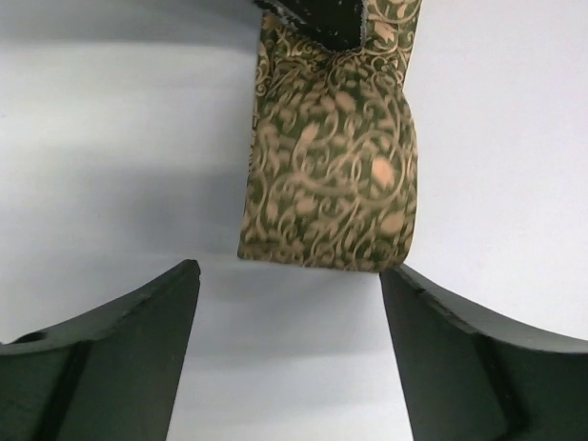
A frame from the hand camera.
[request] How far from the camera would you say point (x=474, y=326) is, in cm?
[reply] I'd estimate 8.2 cm.
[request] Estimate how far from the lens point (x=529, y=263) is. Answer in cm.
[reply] Close to 17.0 cm.
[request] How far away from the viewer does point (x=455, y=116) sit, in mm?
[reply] It's about 146 mm away.
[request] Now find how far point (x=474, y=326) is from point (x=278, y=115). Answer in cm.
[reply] Estimated: 7.5 cm.
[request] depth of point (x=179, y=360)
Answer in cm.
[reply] Looks like 12.2 cm.
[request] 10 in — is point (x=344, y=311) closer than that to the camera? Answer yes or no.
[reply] yes
